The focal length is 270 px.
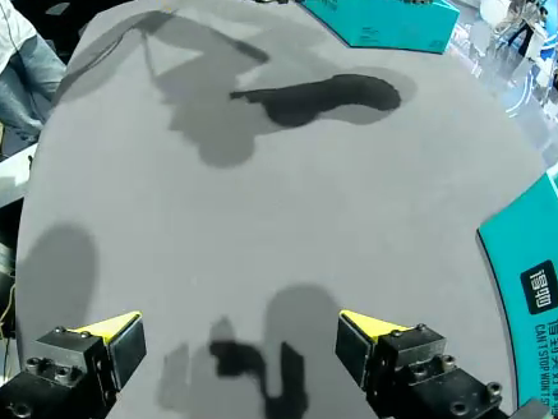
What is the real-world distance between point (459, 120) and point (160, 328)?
1.805 ft

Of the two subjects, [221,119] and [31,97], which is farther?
[31,97]

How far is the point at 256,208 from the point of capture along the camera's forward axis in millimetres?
289

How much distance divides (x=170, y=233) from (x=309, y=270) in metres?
0.149

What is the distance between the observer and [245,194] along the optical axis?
296 millimetres

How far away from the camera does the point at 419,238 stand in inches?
11.21

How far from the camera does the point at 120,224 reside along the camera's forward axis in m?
0.269

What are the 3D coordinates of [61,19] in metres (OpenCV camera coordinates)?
(-1.720, -1.661, 1.283)

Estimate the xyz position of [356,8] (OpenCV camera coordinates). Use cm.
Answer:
(16.1, -37.6, 39.2)

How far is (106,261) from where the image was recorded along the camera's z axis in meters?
0.248

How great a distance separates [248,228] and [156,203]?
0.360ft

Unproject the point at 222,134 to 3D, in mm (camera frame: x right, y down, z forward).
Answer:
(-71, -97, 336)

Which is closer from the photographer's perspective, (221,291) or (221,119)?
(221,291)

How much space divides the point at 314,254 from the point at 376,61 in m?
0.410

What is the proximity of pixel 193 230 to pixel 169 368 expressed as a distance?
144mm

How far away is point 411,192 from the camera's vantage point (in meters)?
0.313

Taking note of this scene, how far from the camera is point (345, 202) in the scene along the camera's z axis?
0.299 m

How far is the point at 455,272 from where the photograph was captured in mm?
268

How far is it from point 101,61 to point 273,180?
0.491m

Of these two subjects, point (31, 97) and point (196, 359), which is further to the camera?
point (31, 97)

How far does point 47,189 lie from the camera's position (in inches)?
11.16

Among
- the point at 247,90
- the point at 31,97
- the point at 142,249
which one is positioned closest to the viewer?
the point at 142,249

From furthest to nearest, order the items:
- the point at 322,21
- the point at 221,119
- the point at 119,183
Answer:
the point at 322,21, the point at 221,119, the point at 119,183
